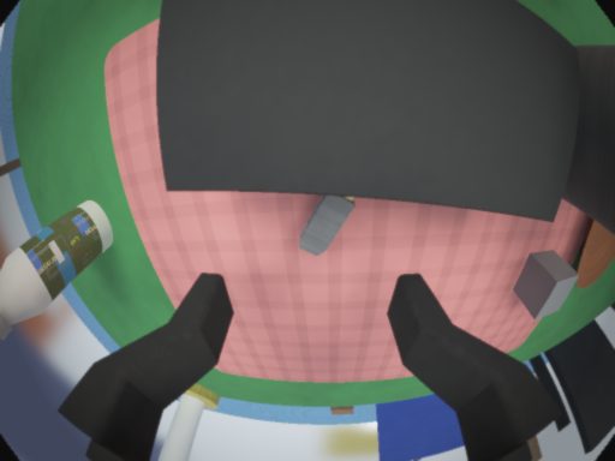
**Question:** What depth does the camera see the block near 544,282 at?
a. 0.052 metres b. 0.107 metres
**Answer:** b

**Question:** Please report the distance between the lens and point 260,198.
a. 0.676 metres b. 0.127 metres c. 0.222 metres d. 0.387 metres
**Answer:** b

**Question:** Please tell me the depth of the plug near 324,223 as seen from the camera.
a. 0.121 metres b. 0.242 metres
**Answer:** a

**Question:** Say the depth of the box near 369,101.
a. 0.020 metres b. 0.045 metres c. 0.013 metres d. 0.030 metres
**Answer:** b

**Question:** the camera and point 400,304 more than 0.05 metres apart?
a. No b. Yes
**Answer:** b

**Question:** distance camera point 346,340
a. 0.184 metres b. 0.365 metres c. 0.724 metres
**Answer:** a

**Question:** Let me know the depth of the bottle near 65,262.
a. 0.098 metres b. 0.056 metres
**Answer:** a

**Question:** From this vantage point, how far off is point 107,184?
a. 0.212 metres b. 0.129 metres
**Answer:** b

